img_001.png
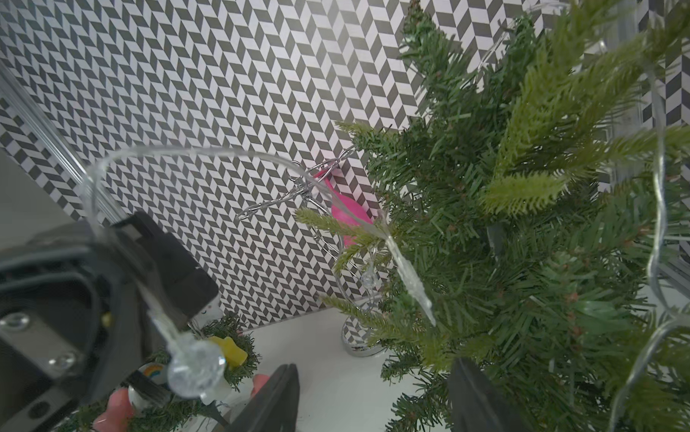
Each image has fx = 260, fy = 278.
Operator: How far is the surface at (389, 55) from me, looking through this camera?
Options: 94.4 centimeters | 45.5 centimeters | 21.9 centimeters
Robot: 45.5 centimeters
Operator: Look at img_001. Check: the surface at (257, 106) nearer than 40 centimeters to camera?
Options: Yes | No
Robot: No
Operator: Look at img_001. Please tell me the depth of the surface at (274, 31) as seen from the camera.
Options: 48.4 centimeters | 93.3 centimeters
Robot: 48.4 centimeters
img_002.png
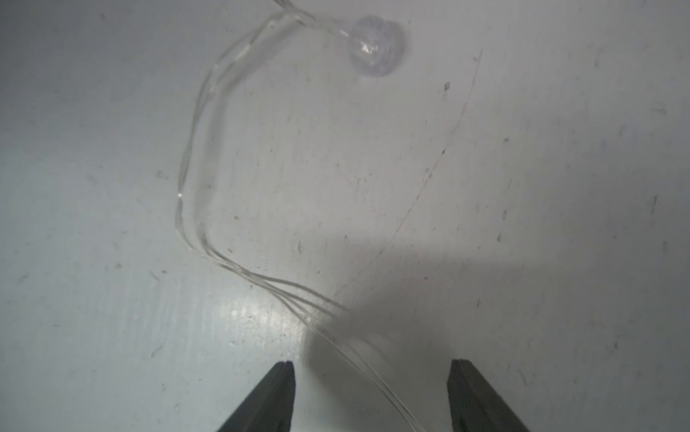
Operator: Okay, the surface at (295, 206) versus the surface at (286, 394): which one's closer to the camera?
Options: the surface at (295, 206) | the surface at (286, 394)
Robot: the surface at (286, 394)
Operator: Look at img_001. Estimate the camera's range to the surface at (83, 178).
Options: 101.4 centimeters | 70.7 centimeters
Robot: 70.7 centimeters
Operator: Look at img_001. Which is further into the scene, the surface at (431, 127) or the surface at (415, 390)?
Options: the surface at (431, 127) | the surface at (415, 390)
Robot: the surface at (431, 127)
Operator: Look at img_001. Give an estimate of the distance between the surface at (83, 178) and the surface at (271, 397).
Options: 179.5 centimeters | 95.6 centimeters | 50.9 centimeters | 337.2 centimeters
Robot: 95.6 centimeters
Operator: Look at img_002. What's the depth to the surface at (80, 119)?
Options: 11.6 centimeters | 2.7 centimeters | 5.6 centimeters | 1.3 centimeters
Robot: 11.6 centimeters
